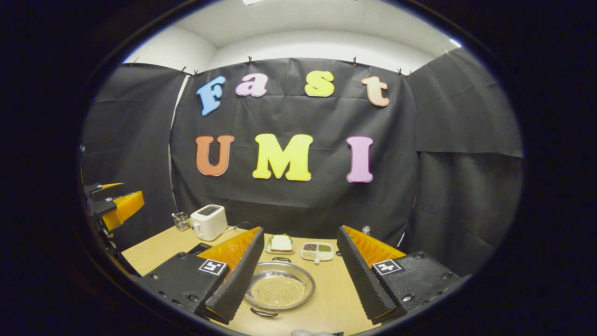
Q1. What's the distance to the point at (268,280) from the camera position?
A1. about 42.3 cm

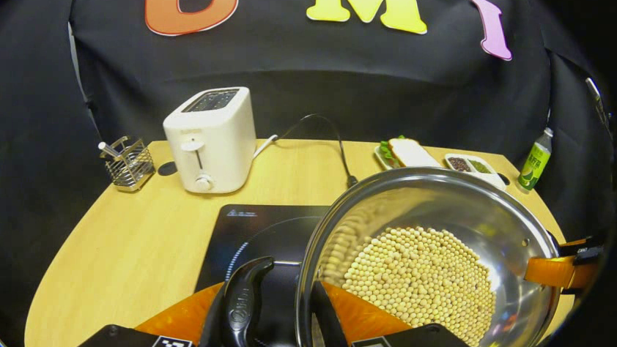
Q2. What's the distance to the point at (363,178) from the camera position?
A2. about 46.7 cm

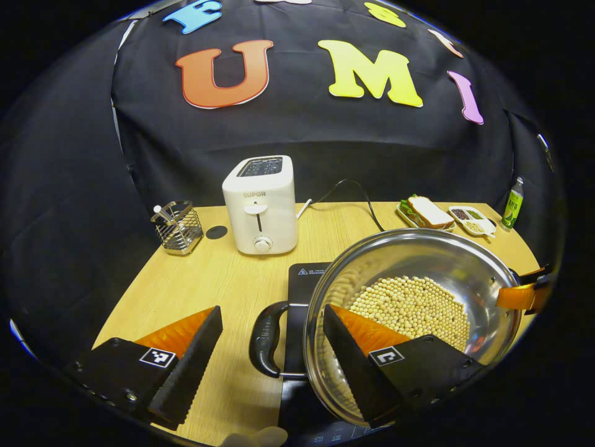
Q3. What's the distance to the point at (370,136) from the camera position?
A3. about 52.6 cm

